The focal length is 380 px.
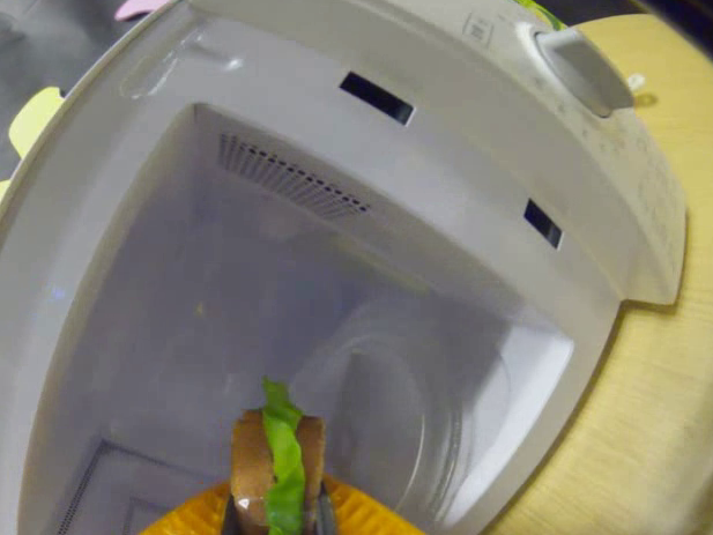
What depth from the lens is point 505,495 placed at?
5.69 inches

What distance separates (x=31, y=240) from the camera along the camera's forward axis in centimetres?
6.7

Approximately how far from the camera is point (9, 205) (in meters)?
0.062

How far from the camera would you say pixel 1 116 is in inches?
14.76

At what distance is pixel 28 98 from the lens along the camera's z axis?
15.97 inches

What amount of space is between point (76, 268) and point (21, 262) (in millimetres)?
17

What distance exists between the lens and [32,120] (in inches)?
15.84

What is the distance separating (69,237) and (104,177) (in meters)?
0.020

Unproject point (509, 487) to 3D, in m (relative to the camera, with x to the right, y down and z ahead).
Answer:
(0.087, 0.116, 0.145)

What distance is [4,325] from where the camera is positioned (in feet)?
0.208

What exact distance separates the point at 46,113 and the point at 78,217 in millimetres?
625

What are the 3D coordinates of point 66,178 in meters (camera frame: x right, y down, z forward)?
(-0.070, -0.031, 0.071)

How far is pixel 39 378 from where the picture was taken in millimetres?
68

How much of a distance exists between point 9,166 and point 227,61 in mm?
606
